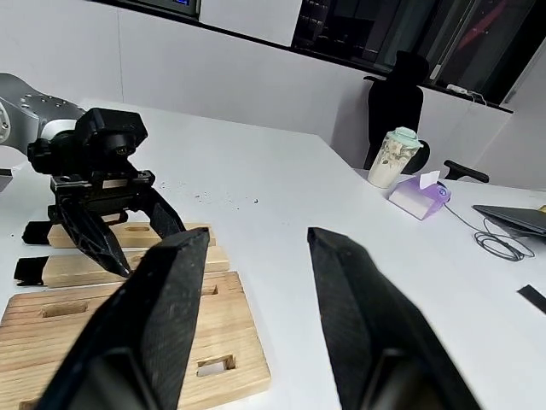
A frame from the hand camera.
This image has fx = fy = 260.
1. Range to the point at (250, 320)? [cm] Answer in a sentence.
From the lens, the point at (250, 320) is about 27.5 centimeters away.
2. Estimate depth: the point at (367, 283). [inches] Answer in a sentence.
The estimated depth of the point at (367, 283) from the camera is 2.6 inches.
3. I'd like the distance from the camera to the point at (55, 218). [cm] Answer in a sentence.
The point at (55, 218) sits 22.7 centimeters from the camera.
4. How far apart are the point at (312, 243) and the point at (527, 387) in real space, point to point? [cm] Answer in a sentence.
The 3D distance between the point at (312, 243) and the point at (527, 387) comes to 43.1 centimeters.
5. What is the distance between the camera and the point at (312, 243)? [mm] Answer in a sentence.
From the lens, the point at (312, 243) is about 96 millimeters away.
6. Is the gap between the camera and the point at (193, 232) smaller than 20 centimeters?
yes
